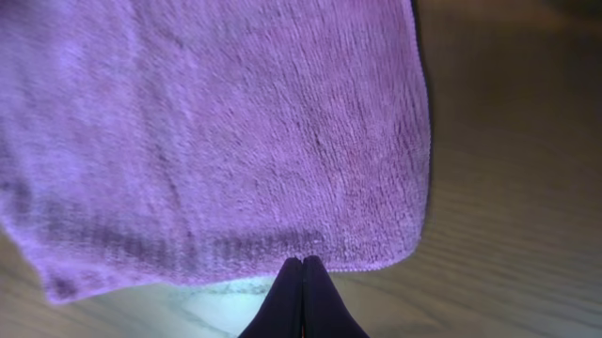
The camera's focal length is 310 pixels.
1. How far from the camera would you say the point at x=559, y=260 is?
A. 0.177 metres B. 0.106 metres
A
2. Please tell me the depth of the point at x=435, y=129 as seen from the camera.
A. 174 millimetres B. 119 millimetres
A
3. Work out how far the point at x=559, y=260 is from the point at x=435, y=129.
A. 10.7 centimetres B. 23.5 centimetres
A
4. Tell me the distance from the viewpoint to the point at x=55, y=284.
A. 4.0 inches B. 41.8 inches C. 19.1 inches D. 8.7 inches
D
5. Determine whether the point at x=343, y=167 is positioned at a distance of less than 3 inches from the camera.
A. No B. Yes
A
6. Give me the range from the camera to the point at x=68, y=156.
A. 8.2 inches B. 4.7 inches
A
